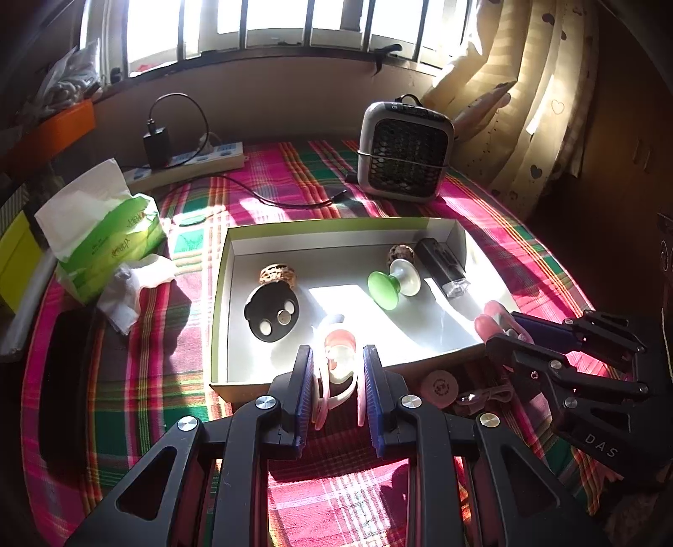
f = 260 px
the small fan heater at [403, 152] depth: 28.0 cm
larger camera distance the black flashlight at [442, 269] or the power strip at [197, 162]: the power strip
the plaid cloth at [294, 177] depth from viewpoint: 36.4 cm
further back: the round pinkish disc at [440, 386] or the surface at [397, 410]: the round pinkish disc at [440, 386]
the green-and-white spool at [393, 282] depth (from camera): 19.4 cm
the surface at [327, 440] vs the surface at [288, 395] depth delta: 6.2 cm
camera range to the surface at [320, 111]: 49.5 cm
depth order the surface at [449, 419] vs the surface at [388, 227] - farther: the surface at [388, 227]
